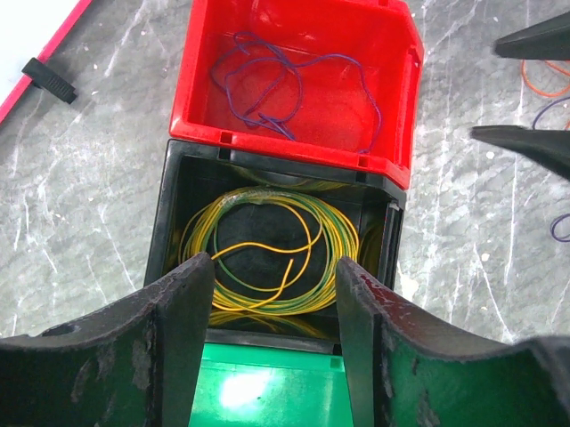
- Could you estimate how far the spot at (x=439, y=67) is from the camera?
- 35.0 cm
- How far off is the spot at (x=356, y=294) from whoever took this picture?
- 10.4 cm
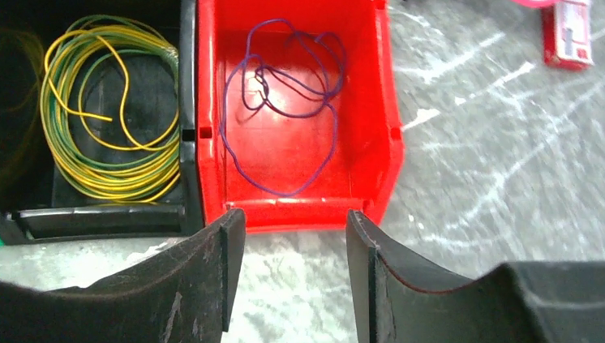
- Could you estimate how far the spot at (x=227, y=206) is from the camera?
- 22.2 cm
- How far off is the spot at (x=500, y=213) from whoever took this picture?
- 30.1 cm
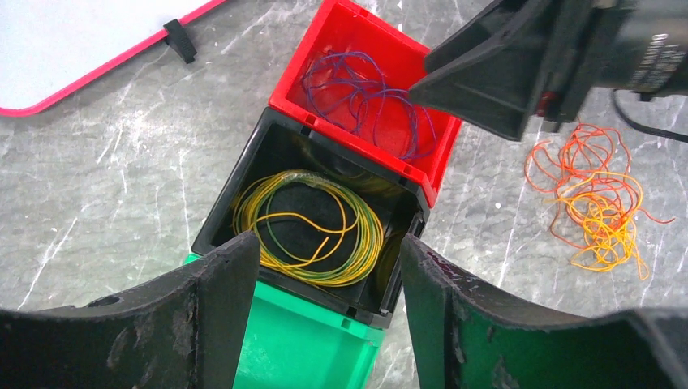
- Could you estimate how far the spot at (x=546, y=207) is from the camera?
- 42.6 cm
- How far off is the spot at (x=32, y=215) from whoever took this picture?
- 28.1 cm
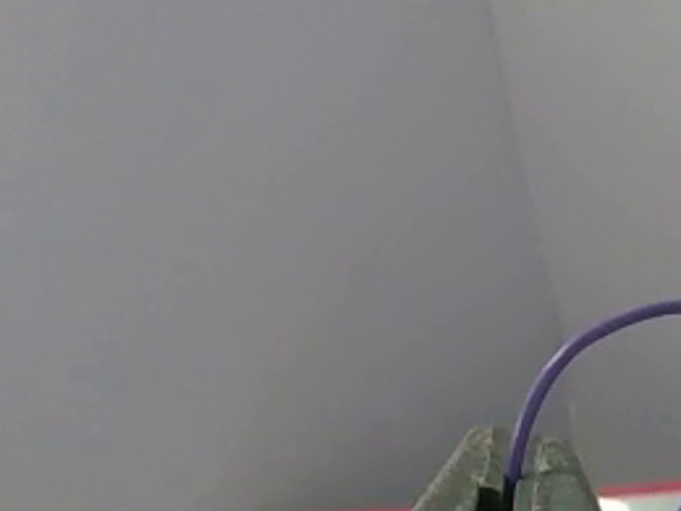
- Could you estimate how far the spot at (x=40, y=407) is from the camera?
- 69.6 cm
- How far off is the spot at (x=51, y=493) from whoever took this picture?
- 70.9 cm
